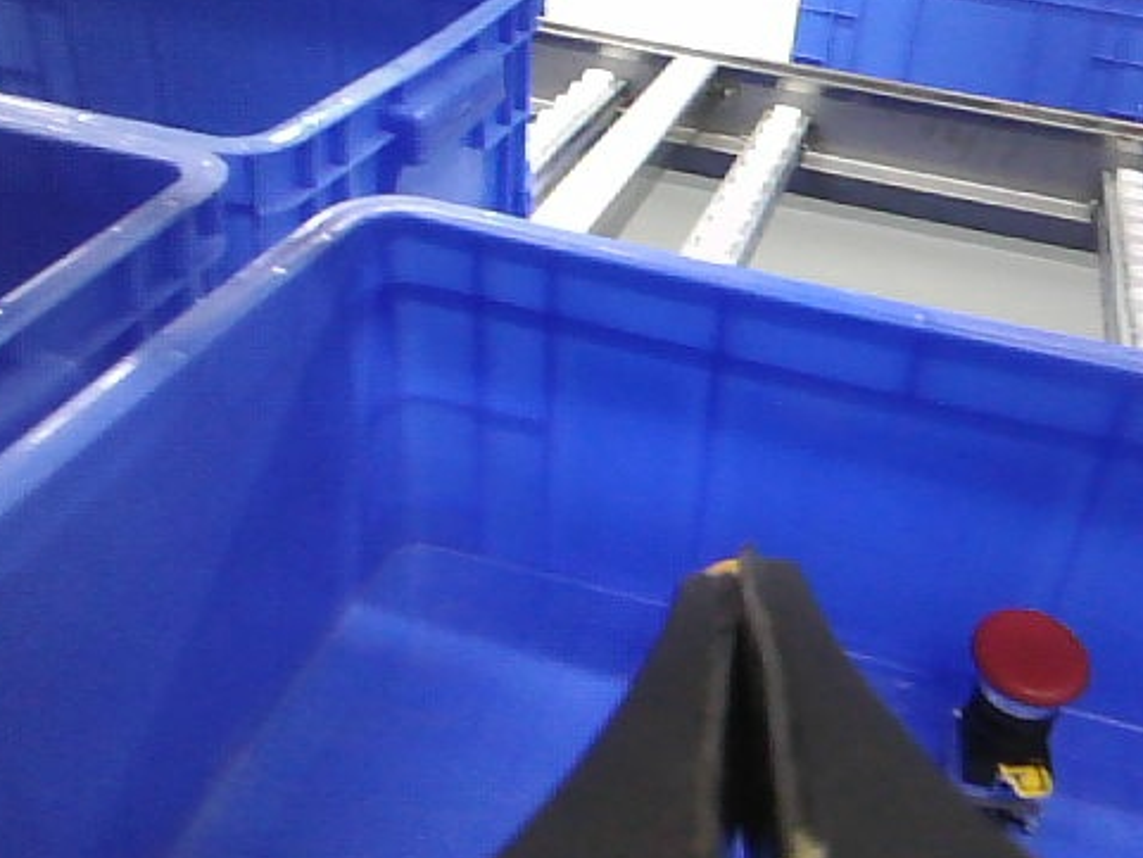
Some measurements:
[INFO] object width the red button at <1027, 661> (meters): 0.037
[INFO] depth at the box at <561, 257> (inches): 15.8
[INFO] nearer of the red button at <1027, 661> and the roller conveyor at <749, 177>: red button
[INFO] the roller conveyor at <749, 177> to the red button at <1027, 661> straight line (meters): 0.530
